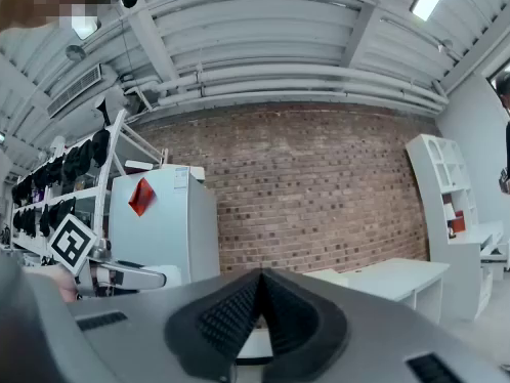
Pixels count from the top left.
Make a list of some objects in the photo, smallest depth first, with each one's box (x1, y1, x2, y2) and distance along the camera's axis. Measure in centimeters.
1. white refrigerator: [109, 167, 220, 284], 62.8 cm
2. red paper: [129, 177, 156, 216], 64.8 cm
3. white desk: [304, 268, 349, 287], 96.0 cm

